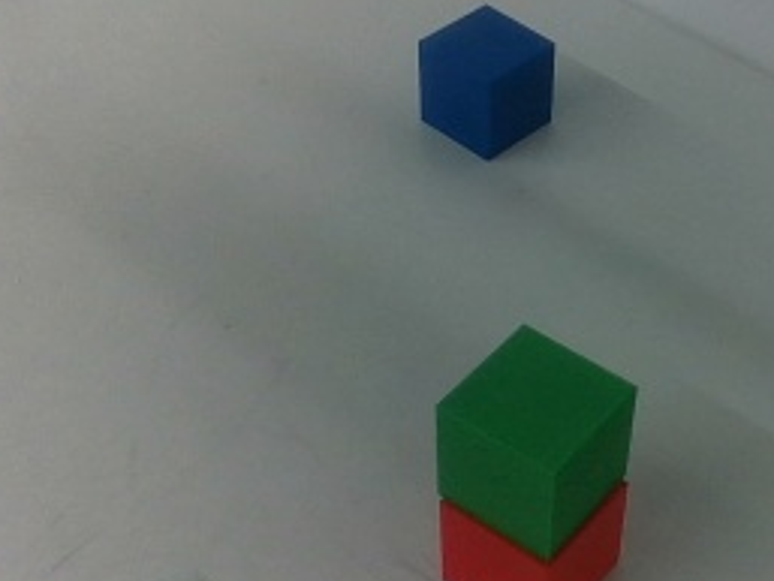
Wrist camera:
- range to the green cube near [534, 419]: 0.457 meters
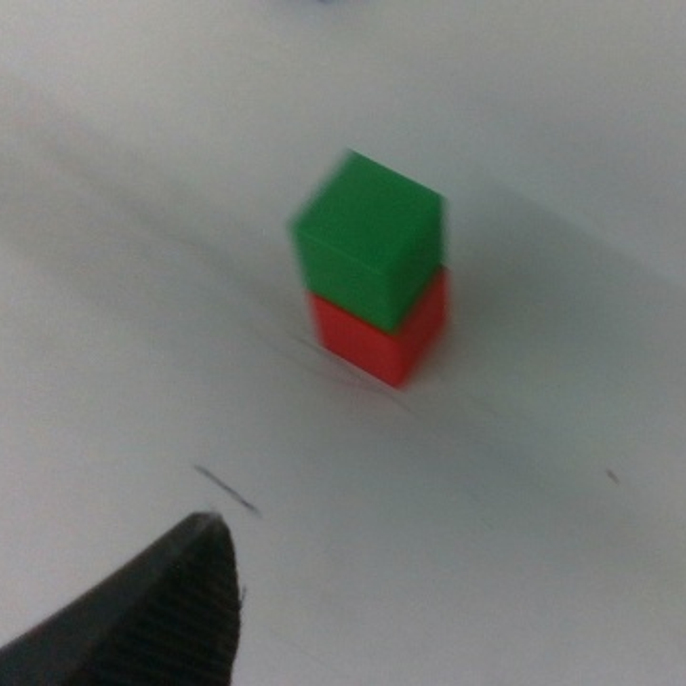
- range to the green cube near [366, 227]: 0.378 meters
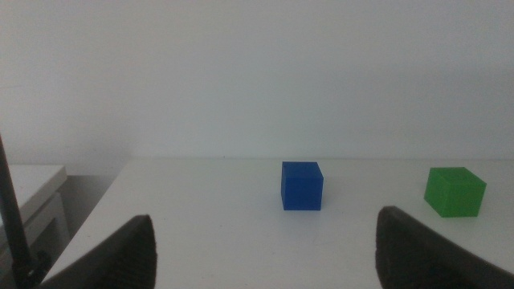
- range to the blue cube near [302, 177]: 0.482 meters
